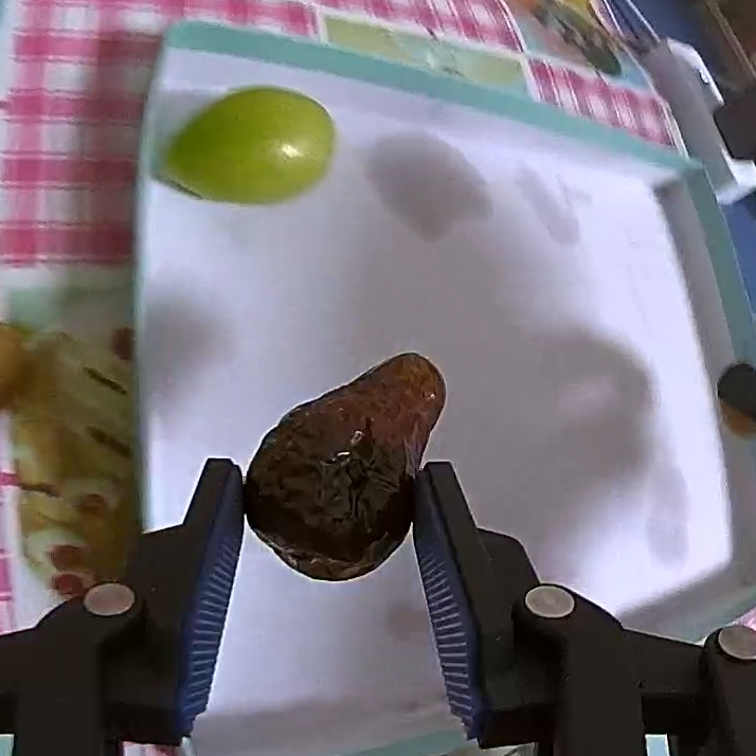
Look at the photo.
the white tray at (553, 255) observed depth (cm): 26.7
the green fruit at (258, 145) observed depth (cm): 18.6
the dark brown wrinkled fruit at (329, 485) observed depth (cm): 10.2
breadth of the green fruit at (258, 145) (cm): 3.5
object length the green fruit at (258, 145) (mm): 50
